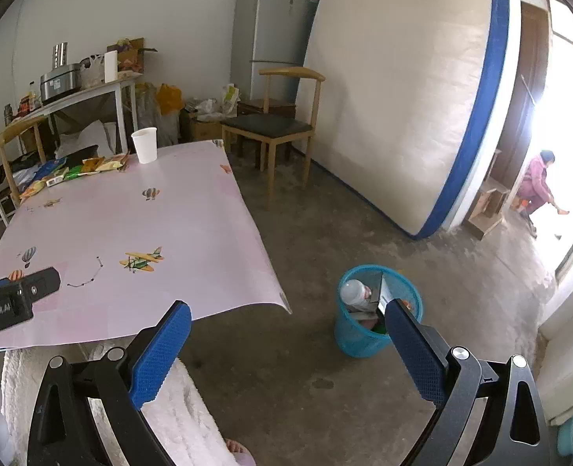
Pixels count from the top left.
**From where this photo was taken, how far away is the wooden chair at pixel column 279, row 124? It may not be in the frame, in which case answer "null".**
Approximately 113.8 centimeters

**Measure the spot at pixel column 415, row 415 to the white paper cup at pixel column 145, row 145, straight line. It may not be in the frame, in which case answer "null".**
Approximately 107.9 centimeters

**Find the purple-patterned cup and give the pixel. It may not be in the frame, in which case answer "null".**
null

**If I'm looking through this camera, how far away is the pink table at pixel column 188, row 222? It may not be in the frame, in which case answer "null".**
Approximately 36.0 centimeters

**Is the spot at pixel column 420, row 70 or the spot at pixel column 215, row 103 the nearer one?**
The spot at pixel column 420, row 70

